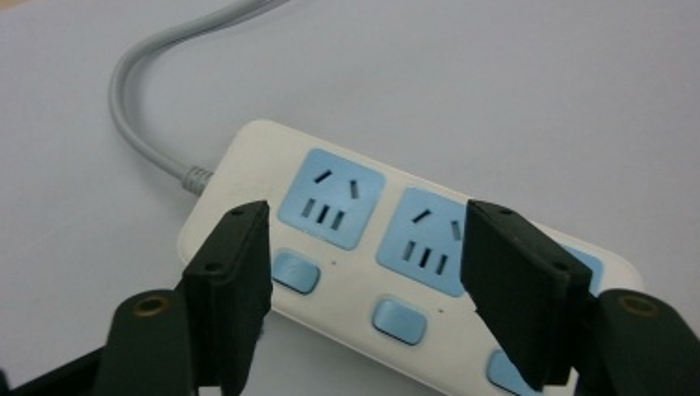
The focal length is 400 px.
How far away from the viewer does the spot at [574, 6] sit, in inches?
10
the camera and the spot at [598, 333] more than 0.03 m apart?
yes
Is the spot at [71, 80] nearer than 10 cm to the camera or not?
no
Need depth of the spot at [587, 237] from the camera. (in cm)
19
